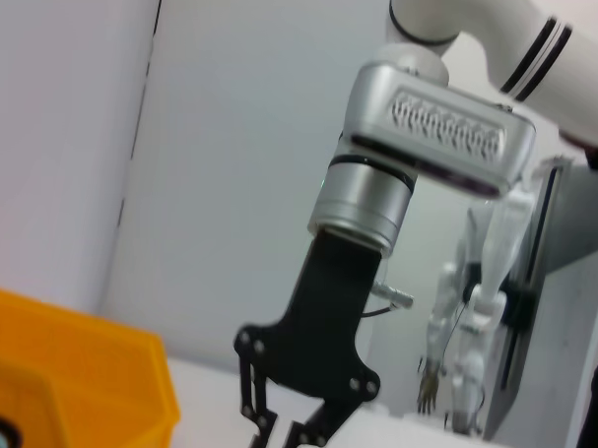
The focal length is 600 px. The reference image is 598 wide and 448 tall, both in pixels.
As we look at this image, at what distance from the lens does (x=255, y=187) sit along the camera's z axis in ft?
2.808

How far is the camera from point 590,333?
6.201ft

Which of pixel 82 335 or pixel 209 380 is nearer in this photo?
pixel 82 335

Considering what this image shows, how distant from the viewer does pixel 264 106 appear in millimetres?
853

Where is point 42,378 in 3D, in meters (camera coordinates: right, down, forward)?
(-0.164, 0.099, 0.384)

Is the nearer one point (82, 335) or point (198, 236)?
point (82, 335)

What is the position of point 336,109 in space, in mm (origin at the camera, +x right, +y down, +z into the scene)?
(52, -159, 837)

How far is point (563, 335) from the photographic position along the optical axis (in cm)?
190.5

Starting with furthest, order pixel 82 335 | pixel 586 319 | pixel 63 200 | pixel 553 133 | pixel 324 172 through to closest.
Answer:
pixel 553 133 → pixel 586 319 → pixel 324 172 → pixel 63 200 → pixel 82 335

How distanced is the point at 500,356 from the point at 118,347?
1.674 meters

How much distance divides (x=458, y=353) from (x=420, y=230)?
84.6cm

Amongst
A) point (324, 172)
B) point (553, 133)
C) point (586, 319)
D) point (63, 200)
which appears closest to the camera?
point (63, 200)

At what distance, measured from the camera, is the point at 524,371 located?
192.9 cm

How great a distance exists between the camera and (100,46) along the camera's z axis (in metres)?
0.724

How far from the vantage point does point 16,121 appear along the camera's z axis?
23.17 inches

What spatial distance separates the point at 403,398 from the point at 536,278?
924mm

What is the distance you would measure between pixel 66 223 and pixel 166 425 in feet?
1.129

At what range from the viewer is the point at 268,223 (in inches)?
33.60

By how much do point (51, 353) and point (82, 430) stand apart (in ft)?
0.235

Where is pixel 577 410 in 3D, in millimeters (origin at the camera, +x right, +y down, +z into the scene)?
(866, 580, 1900)

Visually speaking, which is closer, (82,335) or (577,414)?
(82,335)

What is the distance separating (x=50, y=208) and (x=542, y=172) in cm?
171.6

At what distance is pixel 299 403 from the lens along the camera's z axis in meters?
0.773
